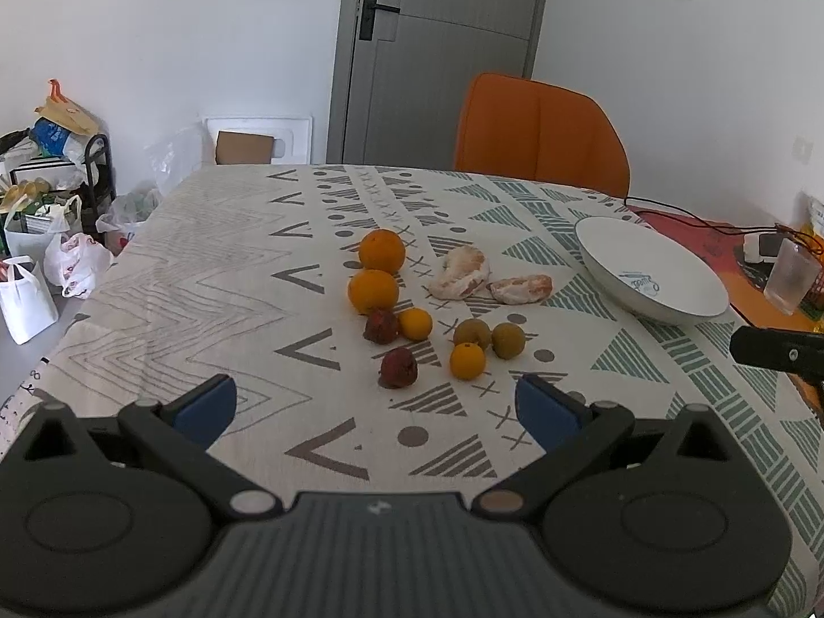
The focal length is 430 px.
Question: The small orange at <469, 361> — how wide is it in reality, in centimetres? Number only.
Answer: 2.5

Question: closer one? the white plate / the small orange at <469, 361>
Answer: small orange

